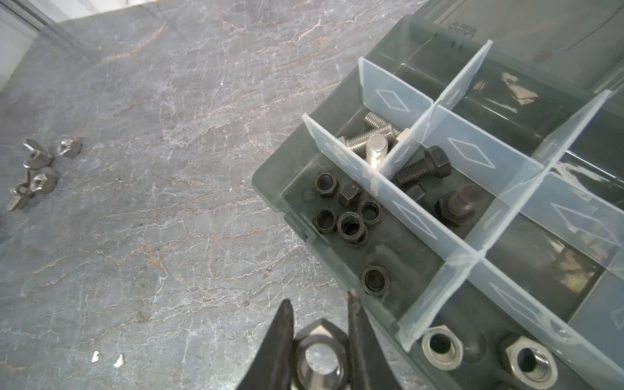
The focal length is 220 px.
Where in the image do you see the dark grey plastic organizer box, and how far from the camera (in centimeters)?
[270,184], 19.5 centimeters

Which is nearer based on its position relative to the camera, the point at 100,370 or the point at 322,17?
the point at 100,370

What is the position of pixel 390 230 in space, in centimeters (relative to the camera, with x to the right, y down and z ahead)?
(5.9, 3.4, 18.6)

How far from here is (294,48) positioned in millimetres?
284

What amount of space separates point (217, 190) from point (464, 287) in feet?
0.792

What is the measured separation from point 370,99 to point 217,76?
217mm

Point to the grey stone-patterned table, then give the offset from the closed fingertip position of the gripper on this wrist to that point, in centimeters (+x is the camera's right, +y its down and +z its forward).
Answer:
(152, 219), offset (-18.9, -1.6, 15.4)

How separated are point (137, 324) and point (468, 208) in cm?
30.5

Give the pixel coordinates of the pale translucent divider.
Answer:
(435,293)

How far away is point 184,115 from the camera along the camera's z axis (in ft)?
0.955

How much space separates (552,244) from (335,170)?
17.0 cm

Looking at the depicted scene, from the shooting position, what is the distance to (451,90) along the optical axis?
15.8cm

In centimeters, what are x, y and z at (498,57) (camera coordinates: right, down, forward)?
(13.5, -9.3, 16.7)

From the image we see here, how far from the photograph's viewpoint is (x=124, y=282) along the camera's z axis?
23.1 cm

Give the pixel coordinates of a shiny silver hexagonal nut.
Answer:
[318, 359]

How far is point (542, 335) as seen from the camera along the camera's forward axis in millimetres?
131

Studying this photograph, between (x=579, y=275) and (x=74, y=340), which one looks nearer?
(x=579, y=275)

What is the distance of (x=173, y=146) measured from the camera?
278 millimetres

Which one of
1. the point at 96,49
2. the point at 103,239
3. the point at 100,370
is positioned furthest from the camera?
the point at 96,49

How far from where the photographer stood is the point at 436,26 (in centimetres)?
18.8

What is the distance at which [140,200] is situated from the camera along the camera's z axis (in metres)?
0.261
